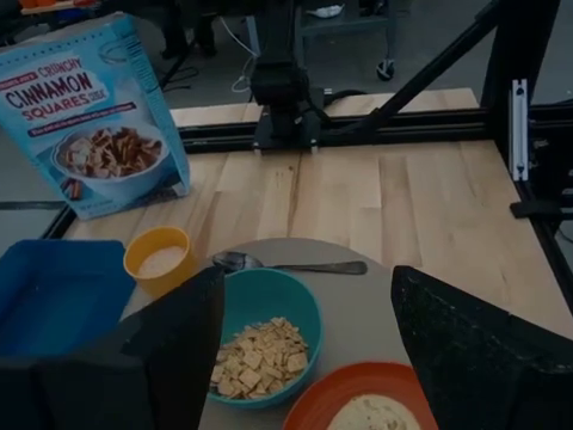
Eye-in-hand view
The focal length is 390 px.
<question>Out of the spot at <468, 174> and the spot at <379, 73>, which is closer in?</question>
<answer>I'd say the spot at <468, 174>.</answer>
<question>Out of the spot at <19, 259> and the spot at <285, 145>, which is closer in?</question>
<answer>I'd say the spot at <19, 259>.</answer>
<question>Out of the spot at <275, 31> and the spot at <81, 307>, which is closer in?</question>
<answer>I'd say the spot at <81, 307>.</answer>
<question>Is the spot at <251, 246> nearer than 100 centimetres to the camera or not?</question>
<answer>yes</answer>
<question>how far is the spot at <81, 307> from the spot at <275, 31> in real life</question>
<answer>It comes to 50.9 centimetres.</answer>
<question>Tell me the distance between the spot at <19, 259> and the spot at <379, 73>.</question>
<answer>Looks like 255.7 centimetres.</answer>
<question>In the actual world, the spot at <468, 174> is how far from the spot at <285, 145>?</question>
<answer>I'd say 31.6 centimetres.</answer>
